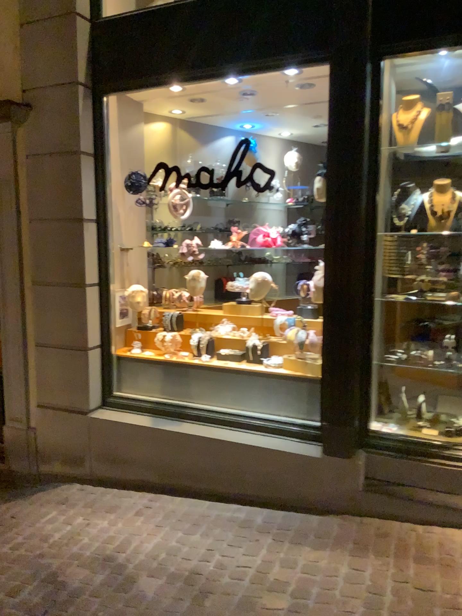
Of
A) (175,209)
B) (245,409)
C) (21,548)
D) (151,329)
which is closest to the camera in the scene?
(21,548)

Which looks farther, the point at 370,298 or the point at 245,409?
the point at 245,409

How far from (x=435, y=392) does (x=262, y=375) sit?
1.20m

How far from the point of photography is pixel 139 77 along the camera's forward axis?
356 cm

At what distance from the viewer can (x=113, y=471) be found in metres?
3.82

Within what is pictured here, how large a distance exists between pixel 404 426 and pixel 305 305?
1.08m

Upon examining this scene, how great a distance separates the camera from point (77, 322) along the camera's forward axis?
3.84 meters

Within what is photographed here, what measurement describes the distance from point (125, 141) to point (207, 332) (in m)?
1.71

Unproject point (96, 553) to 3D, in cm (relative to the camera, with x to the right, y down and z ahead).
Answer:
(-75, 140, 284)

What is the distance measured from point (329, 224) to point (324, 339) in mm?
692

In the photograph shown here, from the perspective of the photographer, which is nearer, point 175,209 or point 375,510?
point 375,510

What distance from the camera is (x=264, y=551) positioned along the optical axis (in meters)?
2.72

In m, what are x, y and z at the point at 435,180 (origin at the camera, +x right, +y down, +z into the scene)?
(1.25, -0.74, 3.10)

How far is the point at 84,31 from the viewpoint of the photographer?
11.8 ft

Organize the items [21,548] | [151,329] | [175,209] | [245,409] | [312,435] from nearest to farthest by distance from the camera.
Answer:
[21,548] < [312,435] < [245,409] < [175,209] < [151,329]

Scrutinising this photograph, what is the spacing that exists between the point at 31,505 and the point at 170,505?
39.0 inches

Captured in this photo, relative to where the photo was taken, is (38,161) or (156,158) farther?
(156,158)

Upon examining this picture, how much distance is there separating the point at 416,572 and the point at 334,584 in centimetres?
40

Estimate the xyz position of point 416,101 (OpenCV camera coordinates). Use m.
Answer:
(1.18, -1.27, 3.22)

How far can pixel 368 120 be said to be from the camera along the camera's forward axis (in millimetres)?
2977

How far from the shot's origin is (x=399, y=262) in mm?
3318

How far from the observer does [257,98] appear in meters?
4.12

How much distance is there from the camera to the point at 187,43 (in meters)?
3.39
